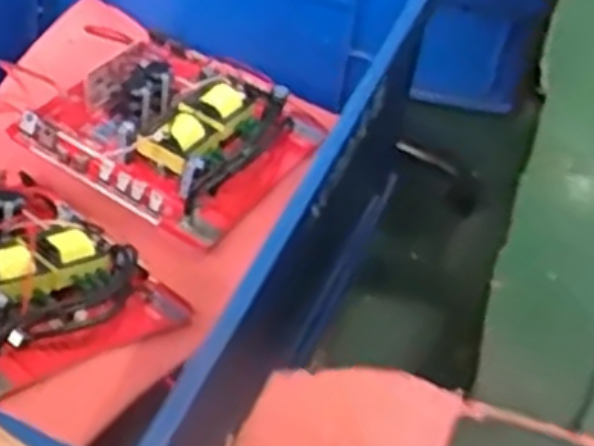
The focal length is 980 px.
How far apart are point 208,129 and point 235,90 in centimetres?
5.8

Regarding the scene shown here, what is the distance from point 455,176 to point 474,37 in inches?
9.56

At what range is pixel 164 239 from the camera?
2.314 ft

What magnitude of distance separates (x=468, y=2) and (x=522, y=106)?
0.809 ft

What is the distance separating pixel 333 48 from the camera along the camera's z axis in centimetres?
83.3

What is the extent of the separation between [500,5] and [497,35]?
76 mm

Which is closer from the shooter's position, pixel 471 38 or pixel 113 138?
pixel 113 138

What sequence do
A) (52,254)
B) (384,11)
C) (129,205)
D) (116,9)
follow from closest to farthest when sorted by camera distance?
(52,254) < (129,205) < (384,11) < (116,9)

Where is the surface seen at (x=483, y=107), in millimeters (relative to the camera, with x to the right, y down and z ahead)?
(329, -207, 1781)

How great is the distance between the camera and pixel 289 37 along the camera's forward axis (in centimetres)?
83.7

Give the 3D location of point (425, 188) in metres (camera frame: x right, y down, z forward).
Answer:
(0.202, -0.057, 1.597)

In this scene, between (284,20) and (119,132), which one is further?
(284,20)

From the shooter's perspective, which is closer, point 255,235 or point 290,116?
point 255,235

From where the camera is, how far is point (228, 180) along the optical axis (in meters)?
0.744

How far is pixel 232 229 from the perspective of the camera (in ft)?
2.348

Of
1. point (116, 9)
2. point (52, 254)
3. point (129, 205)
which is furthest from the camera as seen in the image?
point (116, 9)

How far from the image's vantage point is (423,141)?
5.479ft

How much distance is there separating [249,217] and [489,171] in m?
0.936

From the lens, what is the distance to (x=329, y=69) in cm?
84.6

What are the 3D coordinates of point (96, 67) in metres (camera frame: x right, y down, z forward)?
(-0.158, -0.123, 0.756)

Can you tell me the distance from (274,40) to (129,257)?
0.926 ft

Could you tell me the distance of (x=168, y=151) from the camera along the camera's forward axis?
28.35 inches

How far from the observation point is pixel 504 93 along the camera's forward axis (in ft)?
5.623
